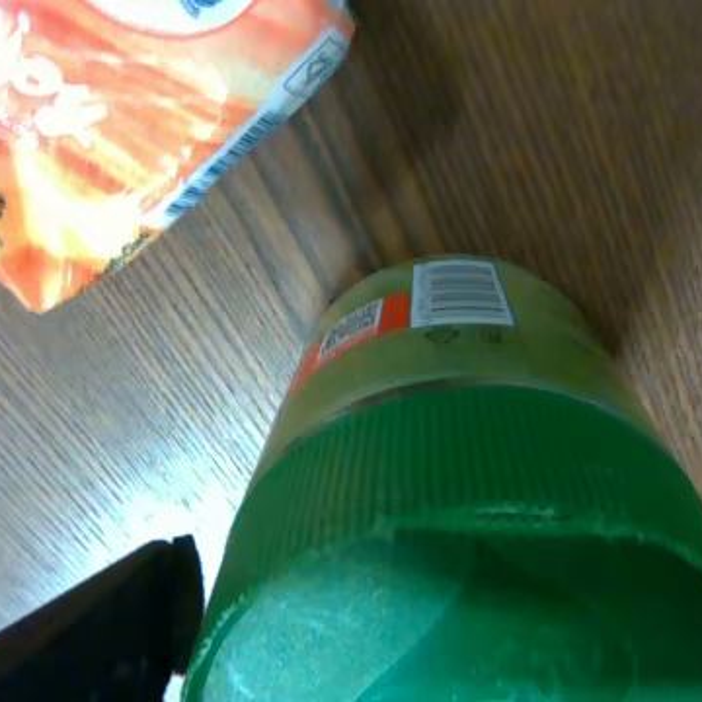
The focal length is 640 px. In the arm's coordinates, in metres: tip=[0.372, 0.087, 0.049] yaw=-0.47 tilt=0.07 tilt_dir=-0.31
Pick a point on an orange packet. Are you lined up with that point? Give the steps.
Orange packet: at (47, 117)
Spot straight below the gripper: (421, 394)
Error right in the picture ≈ -0.057 m
Error up in the picture ≈ 0.064 m
Picture right, in the arm's axes = (cos(yaw), sin(yaw)) = (cos(-0.47), sin(-0.47)) = (0.892, -0.453)
Picture up, in the arm's axes = (-sin(yaw), cos(yaw)) = (0.453, 0.892)
Move = error right × picture right + error up × picture up = -0.057 × (0.892, -0.453) + 0.064 × (0.453, 0.892) = (-0.022, 0.083) m
Target = tip + move = (0.372, 0.087) + (-0.022, 0.083) = (0.350, 0.170) m
Distance to move = √((-0.022)² + 0.083²) = 0.086 m
Lined up (within 0.02 m)? 0.086 ≥ 0.02, so no
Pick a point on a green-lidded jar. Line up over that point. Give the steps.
Green-lidded jar: at (476, 556)
Spot straight below the gripper: (421, 394)
Error right in the picture ≈ 0.003 m
Error up in the picture ≈ 0.023 m (as if seen from straight overhead; perspective puts the point's pixel below the landing spot)
Picture right, in the arm's axes = (cos(yaw), sin(yaw)) = (cos(-0.47), sin(-0.47)) = (0.892, -0.453)
Picture up, in the arm's axes = (-sin(yaw), cos(yaw)) = (0.453, 0.892)
Move = error right × picture right + error up × picture up = 0.003 × (0.892, -0.453) + 0.023 × (0.453, 0.892) = (0.013, 0.019) m
Target = tip + move = (0.372, 0.087) + (0.013, 0.019) = (0.385, 0.106) m
Distance to move = √(0.013² + 0.019²) = 0.023 m
Lined up before the move (within 0.02 m)? 0.023 ≥ 0.02, so no
